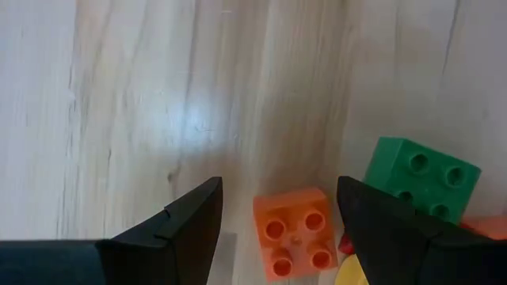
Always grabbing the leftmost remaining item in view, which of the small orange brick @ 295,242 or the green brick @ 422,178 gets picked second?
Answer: the green brick
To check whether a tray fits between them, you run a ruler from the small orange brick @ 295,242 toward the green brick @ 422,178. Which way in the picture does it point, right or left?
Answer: right
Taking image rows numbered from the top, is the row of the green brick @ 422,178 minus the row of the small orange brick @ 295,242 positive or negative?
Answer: negative
